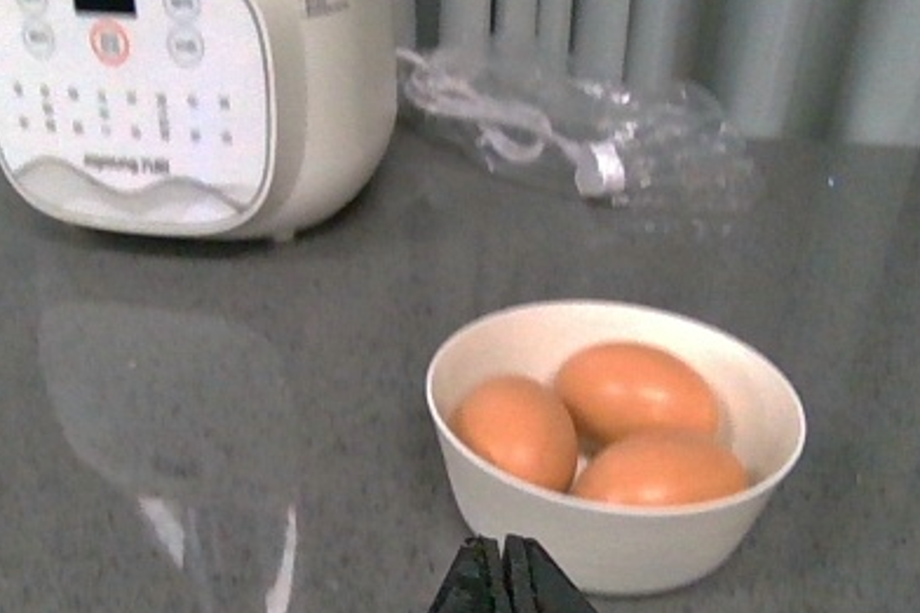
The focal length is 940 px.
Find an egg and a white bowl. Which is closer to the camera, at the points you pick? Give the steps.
Egg: at (510, 419), depth ≈ 29.4 cm
White bowl: at (611, 548), depth ≈ 26.2 cm
Depths: 26.2 < 29.4
Answer: white bowl
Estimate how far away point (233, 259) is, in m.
0.491
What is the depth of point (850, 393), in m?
0.385
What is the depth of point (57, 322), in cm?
43.0
